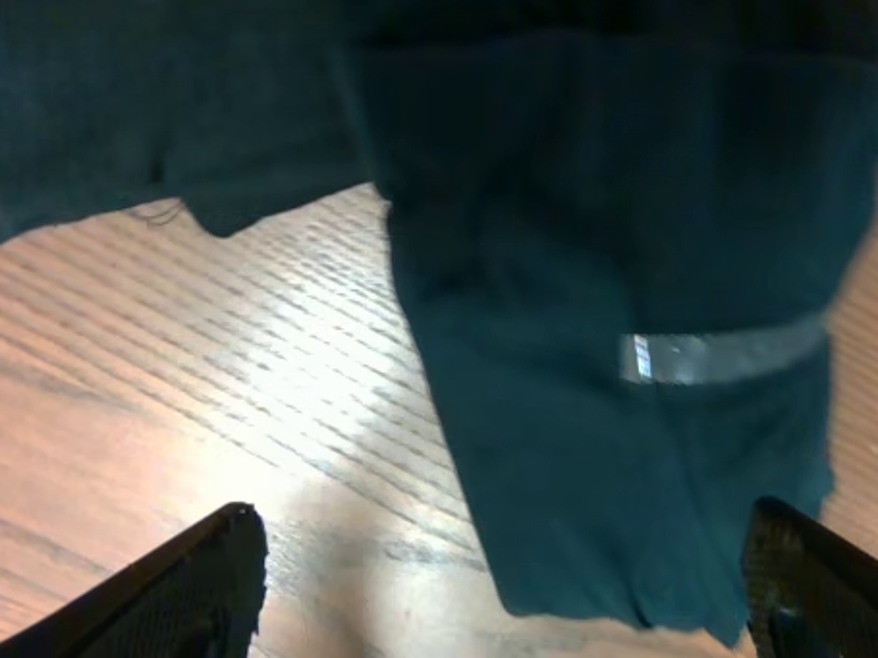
Q1. how far should the hand go to the side and up or down to be in front of the black garment located at (616,124)
In metres, please. Roughly is fine. Reply in plain English.
A1. 0.03 meters right and 0.05 meters up should do it.

Q2. With 0.1 meters more along my pointing direction, would I still be short of the black garment located at (616,124)? (Y/N)
A2. N

